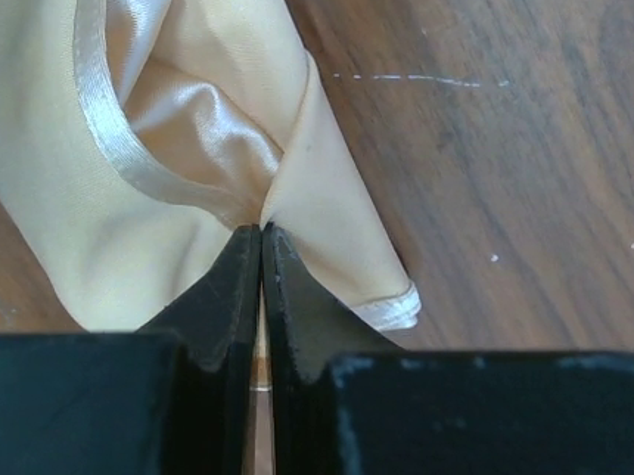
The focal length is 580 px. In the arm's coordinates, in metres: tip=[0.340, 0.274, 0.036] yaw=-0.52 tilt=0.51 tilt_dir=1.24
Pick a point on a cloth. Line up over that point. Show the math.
Cloth: at (96, 28)
Going straight down, the gripper lands at: (270, 199)
Error right in the image ≈ -0.038 m
Error up in the image ≈ 0.052 m
Image right, in the arm's axes = (cos(yaw), sin(yaw)) = (cos(-0.52), sin(-0.52)) = (0.868, -0.497)
Image up, in the arm's axes = (-sin(yaw), cos(yaw)) = (0.497, 0.868)
Move = error right · image right + error up · image up = -0.038 · (0.868, -0.497) + 0.052 · (0.497, 0.868) = (-0.007, 0.064) m
Target = tip + move = (0.340, 0.274) + (-0.007, 0.064) = (0.333, 0.338) m
Length of the move = √((-0.007)² + 0.064²) = 0.064 m
Lined up already (within 0.02 m)? 0.064 ≥ 0.02, so no
